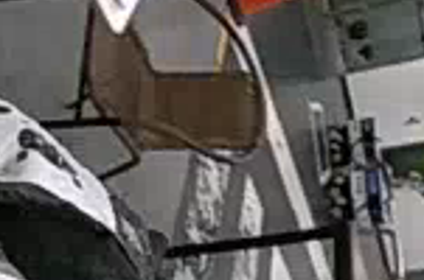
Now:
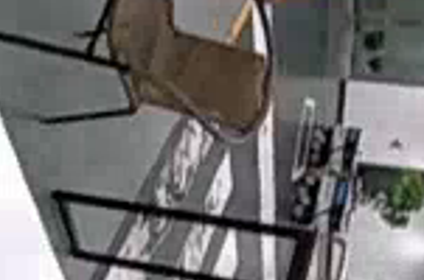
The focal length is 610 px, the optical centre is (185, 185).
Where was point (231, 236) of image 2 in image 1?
[276, 253]
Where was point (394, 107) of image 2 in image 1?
[399, 87]
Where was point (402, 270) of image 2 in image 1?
out of view
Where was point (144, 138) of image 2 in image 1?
[160, 185]
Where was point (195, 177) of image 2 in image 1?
[223, 209]
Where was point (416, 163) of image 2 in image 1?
out of view
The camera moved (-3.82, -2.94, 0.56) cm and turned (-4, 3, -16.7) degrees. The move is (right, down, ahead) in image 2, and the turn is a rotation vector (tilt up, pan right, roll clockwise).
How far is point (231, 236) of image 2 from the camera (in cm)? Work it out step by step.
Match in image 1: (276, 253)
Lens distortion: small
With the camera's turn undone = (276, 253) rotated by (4, -3, 16.7) degrees = (227, 229)
Disparity in y = 229 - 236 = -7 px, too small to triangulate
Depth ≈ 499.5 cm
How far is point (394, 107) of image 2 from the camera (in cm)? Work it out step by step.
Match in image 1: (399, 87)
Lens distortion: small
With the camera's turn undone = (399, 87) rotated by (4, -3, 16.7) degrees = (391, 106)
Disparity in x = 391 - 394 = -3 px, too small to triangulate
Depth ≈ 929.8 cm
